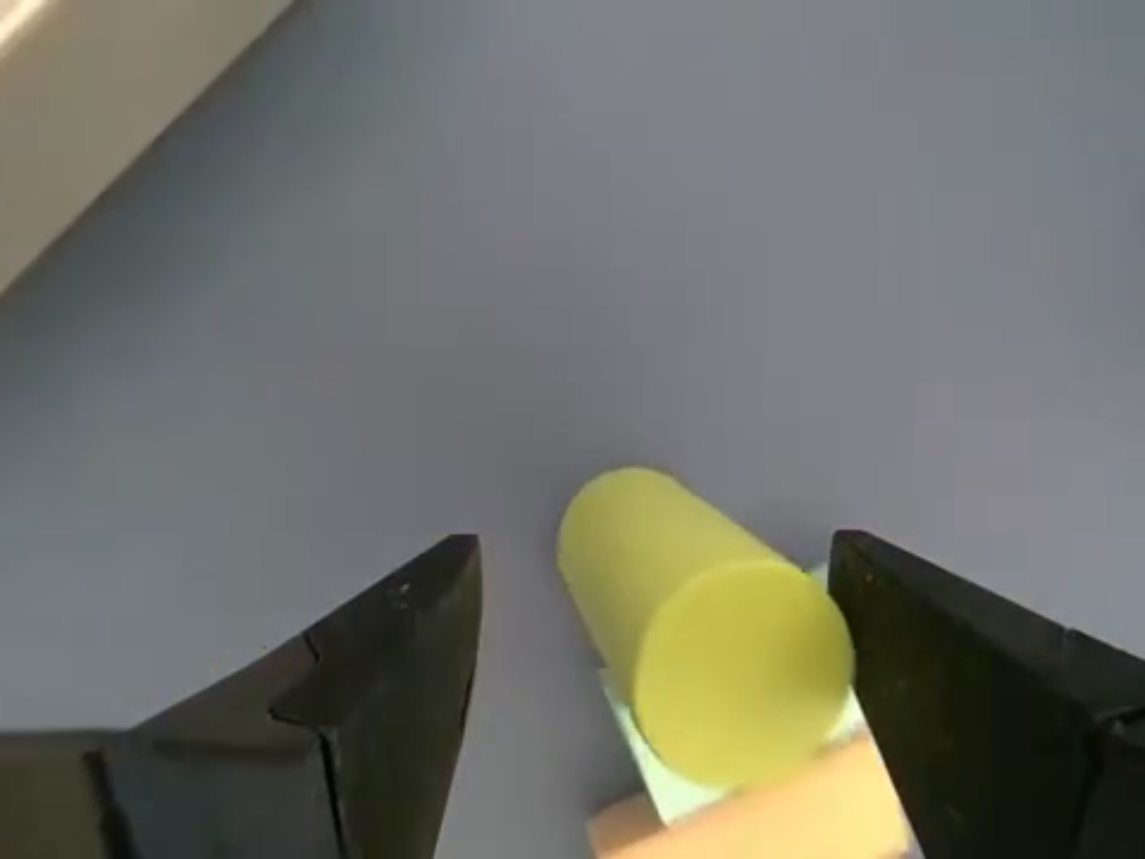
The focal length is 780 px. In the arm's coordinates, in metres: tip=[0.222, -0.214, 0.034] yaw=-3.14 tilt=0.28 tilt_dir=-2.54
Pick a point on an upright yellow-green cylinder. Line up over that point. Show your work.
Upright yellow-green cylinder: pixel (716, 643)
Where the gripper would land: (650, 572)
Error right in the picture ≈ 0.002 m
Error up in the picture ≈ -0.002 m
Picture right, in the arm's axes = (cos(yaw), sin(yaw)) = (cos(-3.14), sin(-3.14)) = (-1.000, -0.002)
Picture up, in the arm's axes = (-sin(yaw), cos(yaw)) = (0.002, -1.000)
Move = error right × picture right + error up × picture up = 0.002 × (-1.000, -0.002) + (-0.002) × (0.002, -1.000) = (-0.002, 0.002) m
Target = tip + move = (0.222, -0.214) + (-0.002, 0.002) = (0.220, -0.212) m
Distance to move = √((-0.002)² + 0.002²) = 0.003 m
Lined up before the move (within 0.02 m)? 0.003 < 0.02, so yes
